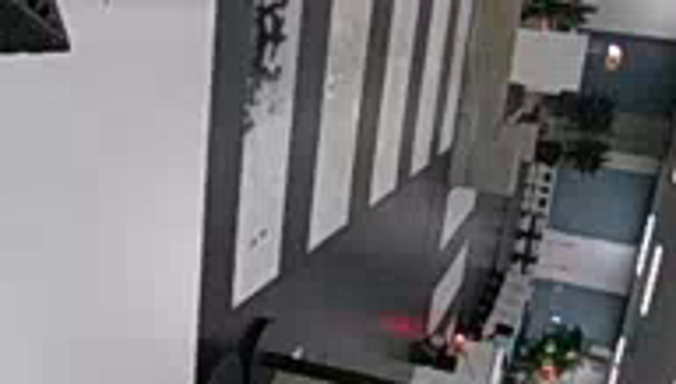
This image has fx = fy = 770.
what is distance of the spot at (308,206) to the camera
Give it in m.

3.22

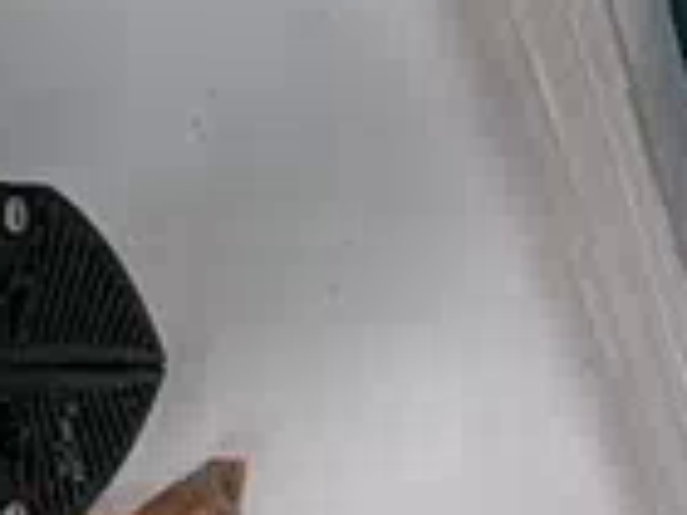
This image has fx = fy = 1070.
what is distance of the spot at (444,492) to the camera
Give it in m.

0.33

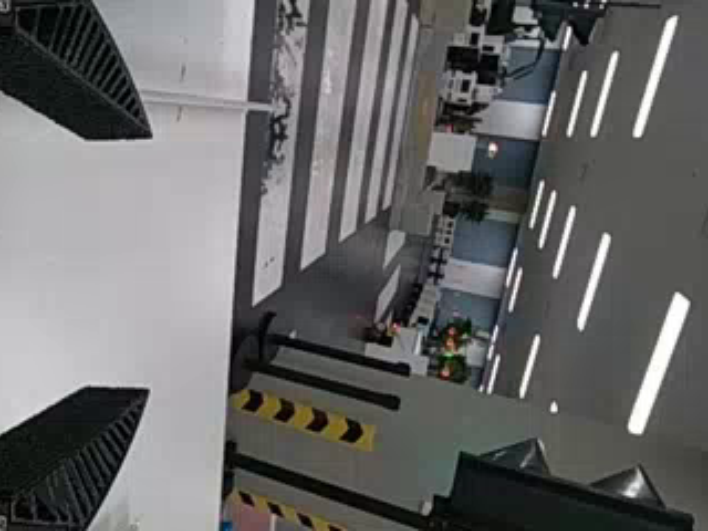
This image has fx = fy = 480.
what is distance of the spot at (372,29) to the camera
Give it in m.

3.79

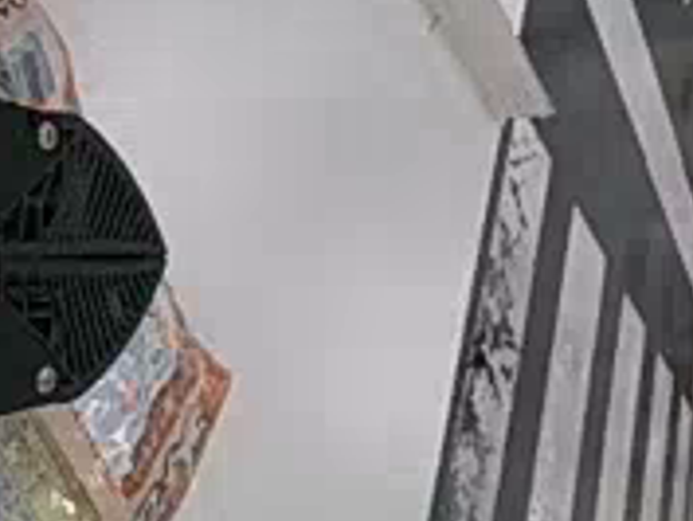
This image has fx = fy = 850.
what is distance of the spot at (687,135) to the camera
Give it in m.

5.59

